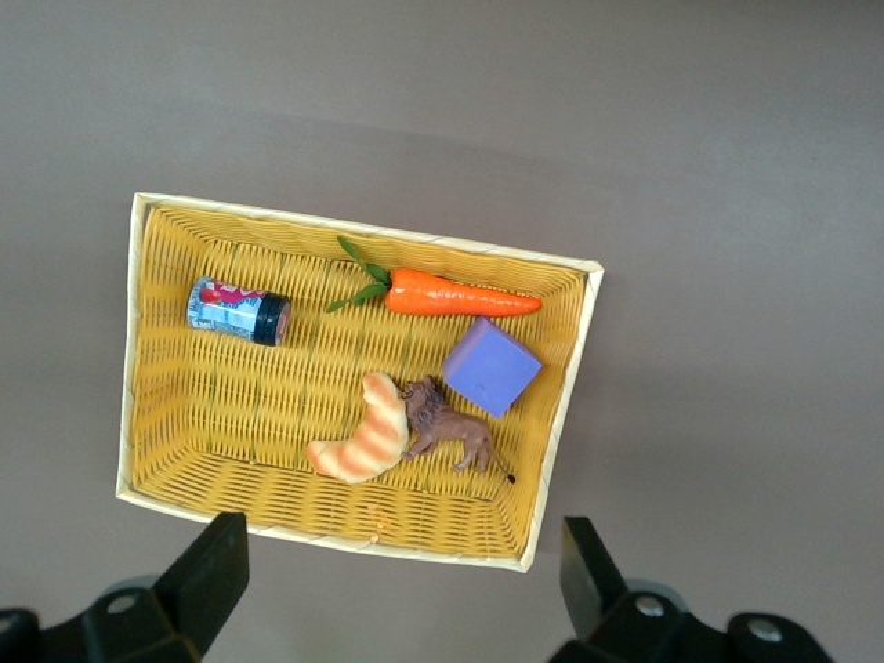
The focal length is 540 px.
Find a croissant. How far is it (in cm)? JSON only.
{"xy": [357, 459], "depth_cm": 50.0}
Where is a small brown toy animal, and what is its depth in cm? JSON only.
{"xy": [434, 420], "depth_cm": 49.9}
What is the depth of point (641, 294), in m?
0.510
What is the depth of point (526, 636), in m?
0.582
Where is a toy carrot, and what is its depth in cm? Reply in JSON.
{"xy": [419, 293], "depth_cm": 47.3}
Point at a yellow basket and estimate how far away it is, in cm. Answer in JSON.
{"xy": [223, 410], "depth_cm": 52.8}
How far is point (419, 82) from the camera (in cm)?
47.4
